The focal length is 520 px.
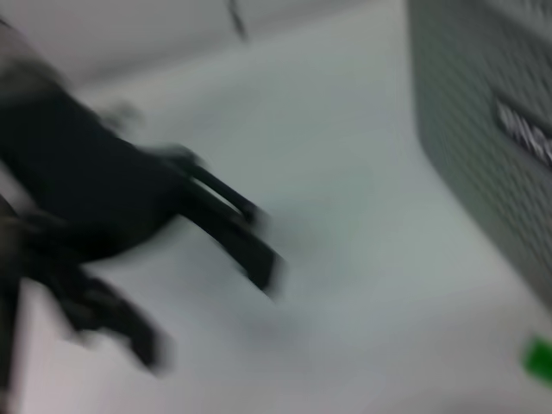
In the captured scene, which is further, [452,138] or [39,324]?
[39,324]

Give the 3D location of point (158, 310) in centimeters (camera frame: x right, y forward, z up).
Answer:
(-8.5, 36.2, -7.1)

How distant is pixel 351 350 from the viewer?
0.312m

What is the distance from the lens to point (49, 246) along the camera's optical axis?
0.229 metres

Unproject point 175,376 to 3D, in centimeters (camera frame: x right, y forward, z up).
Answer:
(-6.5, 32.5, -10.4)

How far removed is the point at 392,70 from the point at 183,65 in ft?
0.756

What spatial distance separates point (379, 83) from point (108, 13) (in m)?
0.311

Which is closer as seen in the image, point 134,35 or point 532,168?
point 532,168

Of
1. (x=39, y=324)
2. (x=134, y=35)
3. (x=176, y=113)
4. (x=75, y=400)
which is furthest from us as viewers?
(x=134, y=35)

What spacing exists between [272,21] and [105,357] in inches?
16.75

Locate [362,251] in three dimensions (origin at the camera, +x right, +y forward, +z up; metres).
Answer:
(0.056, 0.360, -0.029)

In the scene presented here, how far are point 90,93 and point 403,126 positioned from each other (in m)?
0.349

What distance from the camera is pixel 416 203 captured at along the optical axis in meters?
0.379

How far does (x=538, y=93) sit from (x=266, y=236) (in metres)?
0.212

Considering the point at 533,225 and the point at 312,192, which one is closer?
the point at 533,225

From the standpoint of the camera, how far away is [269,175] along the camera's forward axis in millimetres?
431

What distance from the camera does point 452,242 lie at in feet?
1.148

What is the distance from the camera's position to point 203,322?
34.8 cm

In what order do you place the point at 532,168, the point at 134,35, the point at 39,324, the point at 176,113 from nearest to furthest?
the point at 532,168 < the point at 39,324 < the point at 176,113 < the point at 134,35

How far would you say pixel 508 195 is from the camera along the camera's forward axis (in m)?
0.287

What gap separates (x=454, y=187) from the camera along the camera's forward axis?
35.6 centimetres

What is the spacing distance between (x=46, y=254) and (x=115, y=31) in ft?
1.414

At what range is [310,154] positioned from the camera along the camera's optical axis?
1.437 ft
